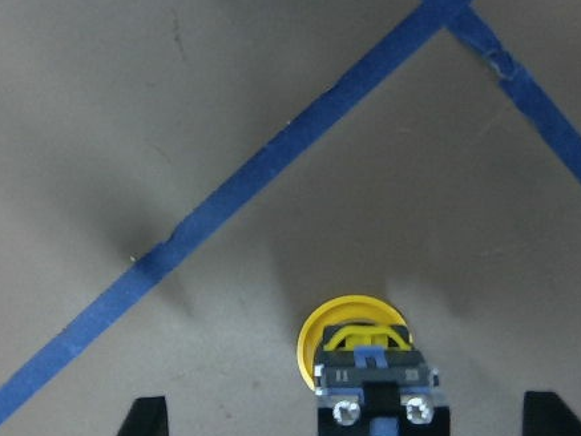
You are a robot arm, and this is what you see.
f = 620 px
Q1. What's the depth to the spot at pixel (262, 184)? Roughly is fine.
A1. I'd say 0.20m.

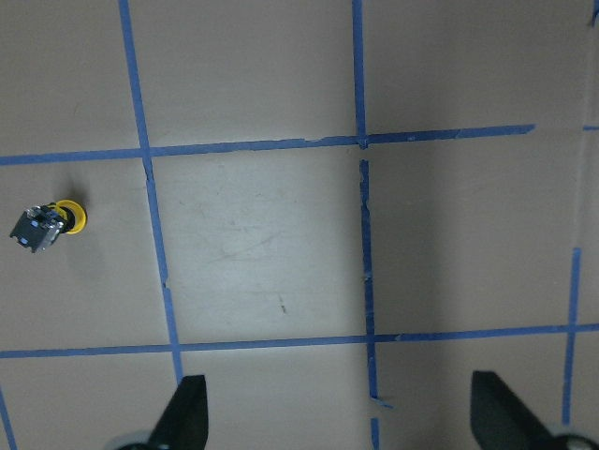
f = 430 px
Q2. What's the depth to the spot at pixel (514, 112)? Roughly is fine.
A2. I'd say 0.46m.

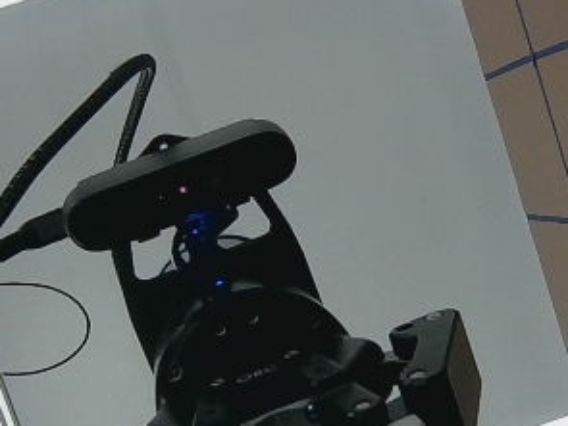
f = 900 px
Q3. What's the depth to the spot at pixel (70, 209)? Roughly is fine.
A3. I'd say 0.32m.

